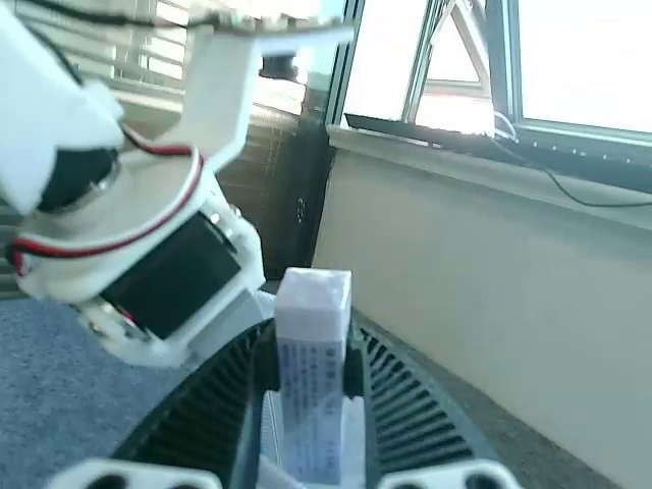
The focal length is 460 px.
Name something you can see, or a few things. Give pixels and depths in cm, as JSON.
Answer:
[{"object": "eraser", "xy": [311, 378], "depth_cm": 11.8}]

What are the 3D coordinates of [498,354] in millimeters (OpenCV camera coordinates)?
(185, 125, 528)

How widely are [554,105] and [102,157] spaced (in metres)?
0.93

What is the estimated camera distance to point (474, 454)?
0.266 ft

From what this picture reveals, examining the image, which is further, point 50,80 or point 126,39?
point 126,39

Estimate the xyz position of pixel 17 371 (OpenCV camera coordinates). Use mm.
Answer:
(-281, 111, 403)

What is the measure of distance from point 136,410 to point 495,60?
0.90m

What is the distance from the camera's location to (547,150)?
1.462 ft

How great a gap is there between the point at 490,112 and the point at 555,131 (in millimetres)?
252

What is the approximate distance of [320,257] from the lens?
2.601 ft

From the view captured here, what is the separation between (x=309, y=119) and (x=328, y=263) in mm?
236

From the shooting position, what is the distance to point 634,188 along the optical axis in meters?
0.40

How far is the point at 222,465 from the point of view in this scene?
0.258 feet

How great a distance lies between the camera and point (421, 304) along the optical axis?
2.021 feet

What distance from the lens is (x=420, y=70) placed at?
840mm

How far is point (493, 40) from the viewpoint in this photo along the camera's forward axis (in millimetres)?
924

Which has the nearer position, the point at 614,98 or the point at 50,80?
the point at 50,80

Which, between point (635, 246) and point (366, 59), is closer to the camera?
point (635, 246)
